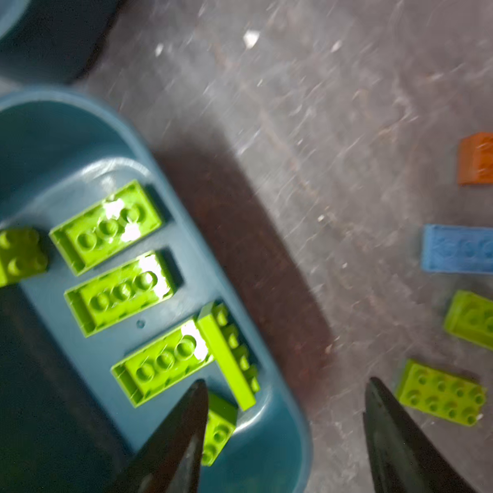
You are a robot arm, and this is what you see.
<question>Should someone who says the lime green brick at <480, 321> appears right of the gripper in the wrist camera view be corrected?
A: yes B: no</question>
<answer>B: no</answer>
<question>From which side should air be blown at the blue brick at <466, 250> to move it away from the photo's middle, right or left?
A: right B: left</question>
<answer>B: left</answer>
